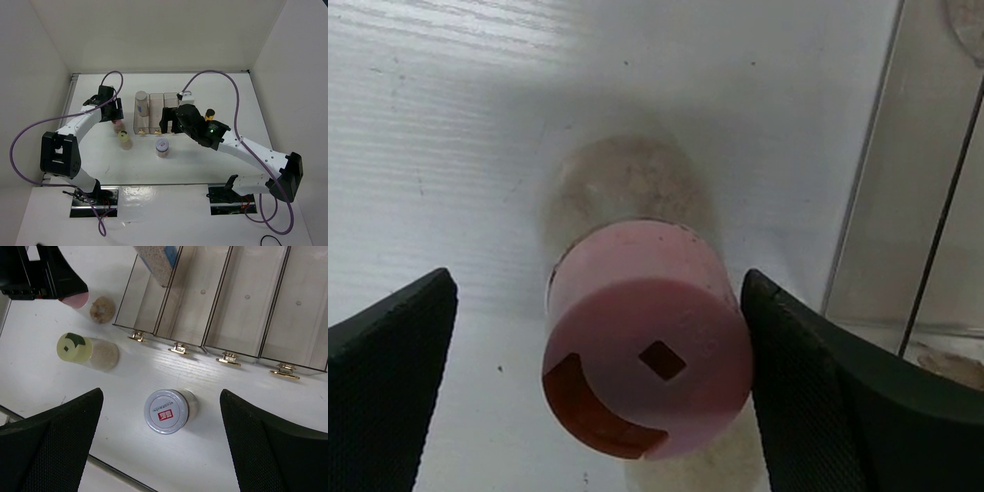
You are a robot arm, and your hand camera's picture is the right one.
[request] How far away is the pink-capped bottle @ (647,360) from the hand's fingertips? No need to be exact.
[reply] 3 centimeters.
